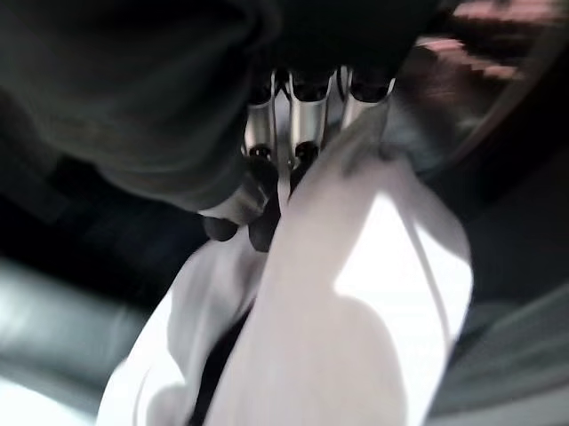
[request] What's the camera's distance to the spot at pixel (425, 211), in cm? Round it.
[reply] 10 cm.
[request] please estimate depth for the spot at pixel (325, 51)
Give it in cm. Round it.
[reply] 7 cm.
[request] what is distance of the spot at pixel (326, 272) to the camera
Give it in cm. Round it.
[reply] 10 cm.
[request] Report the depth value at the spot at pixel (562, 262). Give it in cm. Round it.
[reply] 13 cm.
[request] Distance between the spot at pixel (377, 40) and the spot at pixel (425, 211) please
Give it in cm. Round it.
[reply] 6 cm.
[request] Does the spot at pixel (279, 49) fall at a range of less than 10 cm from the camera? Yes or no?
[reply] Yes.
